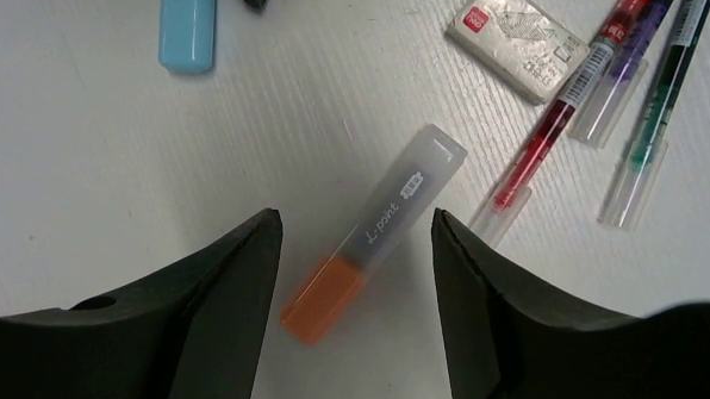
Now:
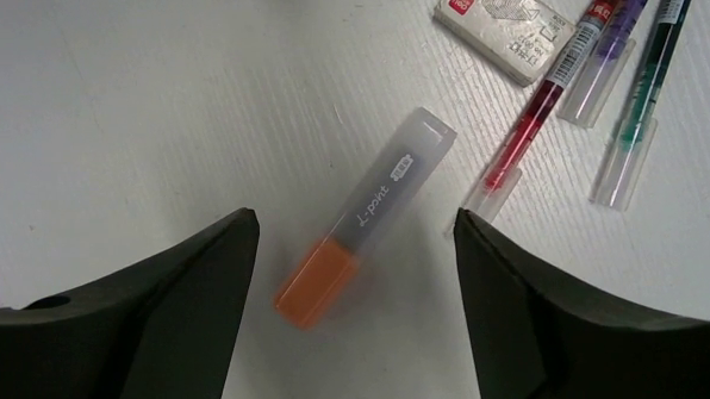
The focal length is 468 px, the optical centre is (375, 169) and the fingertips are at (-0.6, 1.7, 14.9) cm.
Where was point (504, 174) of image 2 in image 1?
[514, 193]
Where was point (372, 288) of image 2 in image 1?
[378, 305]
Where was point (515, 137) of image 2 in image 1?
[525, 156]
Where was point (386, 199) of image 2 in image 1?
[395, 217]
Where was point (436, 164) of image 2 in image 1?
[446, 182]
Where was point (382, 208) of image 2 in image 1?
[391, 225]
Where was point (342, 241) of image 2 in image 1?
[350, 258]
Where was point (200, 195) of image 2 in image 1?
[205, 209]
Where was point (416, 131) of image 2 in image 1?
[426, 149]
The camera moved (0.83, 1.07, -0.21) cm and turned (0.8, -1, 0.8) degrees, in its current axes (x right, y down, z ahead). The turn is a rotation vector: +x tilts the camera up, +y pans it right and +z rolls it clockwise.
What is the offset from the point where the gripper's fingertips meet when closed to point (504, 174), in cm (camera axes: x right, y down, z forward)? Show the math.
In image 1: (514, 193)
Lens distortion: small
With the camera's turn undone = (514, 193) rotated by (-0.8, 1, -0.8) degrees = (523, 198)
Parallax in y = 198 - 174 = 24 px
Pixels from centre = 198 - 169 = 29 px
Depth = (focal length * move down - pixels from centre * move ahead) / parallax = (468 * 1.07 - 29 * (-0.21)) / 24 = (500.76 - (-6.09)) / 24 = 506.85 / 24 = 21.1 cm
Right of the camera = (x - centre x) * depth / focal length = (504 - 375) * 21.1 / 468 = 5.8 cm
Down from the camera = (y - centre y) * depth / focal length = (174 - 169) * 21.1 / 468 = 0.2 cm
Offset = (right, down, depth) - fingertips = (5.8, 0.2, 21.1) - (-0.6, 1.7, 14.9) = (6.4, -1.5, 6.2) cm
Between the fingers? no
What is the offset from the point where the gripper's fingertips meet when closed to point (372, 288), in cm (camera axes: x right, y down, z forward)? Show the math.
In image 1: (378, 305)
Lens distortion: small
With the camera's turn undone = (378, 305) rotated by (-0.8, 1, -0.8) degrees = (388, 312)
Parallax in y = 312 - 288 = 24 px
Pixels from centre = 312 - 169 = 143 px
Depth = (focal length * move down - pixels from centre * move ahead) / parallax = (468 * 1.07 - 143 * (-0.21)) / 24 = (500.76 - (-30.03)) / 24 = 530.79 / 24 = 22.1 cm
Right of the camera = (x - centre x) * depth / focal length = (372 - 375) * 22.1 / 468 = -0.1 cm
Down from the camera = (y - centre y) * depth / focal length = (288 - 169) * 22.1 / 468 = 5.6 cm
Offset = (right, down, depth) - fingertips = (-0.1, 5.6, 22.1) - (-0.6, 1.7, 14.9) = (0.5, 3.9, 7.2) cm
Between the fingers? no
